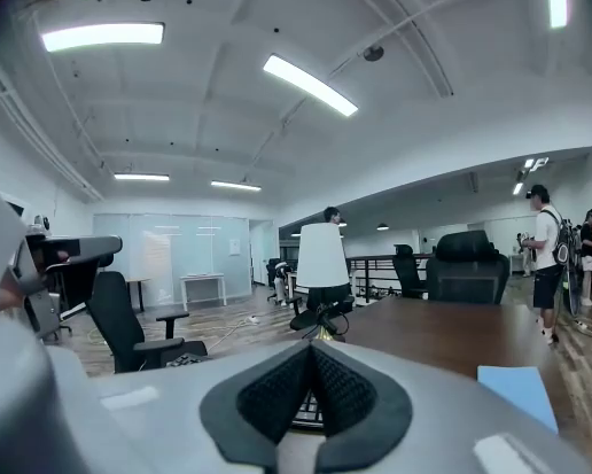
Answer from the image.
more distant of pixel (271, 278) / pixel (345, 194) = pixel (271, 278)
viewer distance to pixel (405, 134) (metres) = 2.5
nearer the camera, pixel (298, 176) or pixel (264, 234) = pixel (298, 176)
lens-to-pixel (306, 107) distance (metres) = 2.9
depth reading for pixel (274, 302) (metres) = 4.2
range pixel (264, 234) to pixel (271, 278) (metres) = 2.5
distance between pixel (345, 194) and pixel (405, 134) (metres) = 1.7
